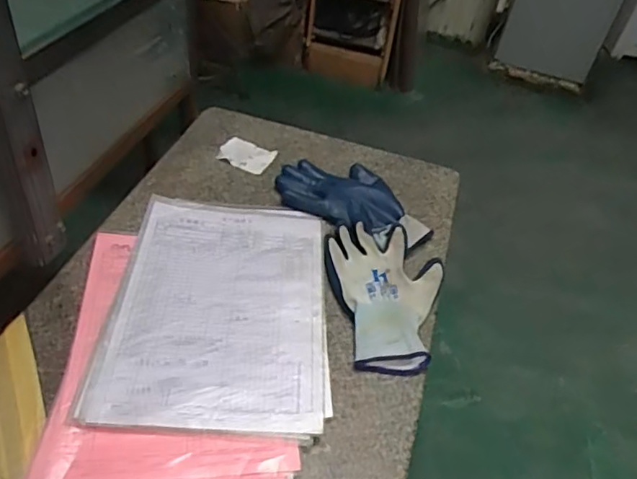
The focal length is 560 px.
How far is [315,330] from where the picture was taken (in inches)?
23.39

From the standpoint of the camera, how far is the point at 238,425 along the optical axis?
0.513 meters

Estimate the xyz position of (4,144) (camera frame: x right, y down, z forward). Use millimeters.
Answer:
(-268, -81, 482)

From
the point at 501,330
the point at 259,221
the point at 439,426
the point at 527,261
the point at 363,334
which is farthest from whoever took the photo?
the point at 527,261

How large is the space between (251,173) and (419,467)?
62.4 cm

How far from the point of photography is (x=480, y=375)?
1.213m

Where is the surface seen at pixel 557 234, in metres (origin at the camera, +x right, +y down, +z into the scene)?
(0.699, -0.016, 1.651)

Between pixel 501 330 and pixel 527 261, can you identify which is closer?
pixel 501 330

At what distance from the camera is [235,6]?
1.832 meters

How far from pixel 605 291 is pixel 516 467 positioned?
2.128 feet

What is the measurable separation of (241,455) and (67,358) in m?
0.198

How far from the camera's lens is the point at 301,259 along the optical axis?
0.666m

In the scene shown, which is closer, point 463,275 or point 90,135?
point 90,135

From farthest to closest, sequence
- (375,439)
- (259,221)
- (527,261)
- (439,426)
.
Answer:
(527,261) → (439,426) → (259,221) → (375,439)

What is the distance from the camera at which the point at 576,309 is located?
1.423 metres

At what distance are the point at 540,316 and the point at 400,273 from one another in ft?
2.824

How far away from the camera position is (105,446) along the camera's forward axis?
48.5cm

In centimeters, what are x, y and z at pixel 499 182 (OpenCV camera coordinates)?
(58.5, -18.3, 182.9)

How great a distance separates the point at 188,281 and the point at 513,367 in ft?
2.868

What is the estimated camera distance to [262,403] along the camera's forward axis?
531mm

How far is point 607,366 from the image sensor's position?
127.9 centimetres

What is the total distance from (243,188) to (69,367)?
0.330 meters

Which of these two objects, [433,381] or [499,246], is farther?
[499,246]
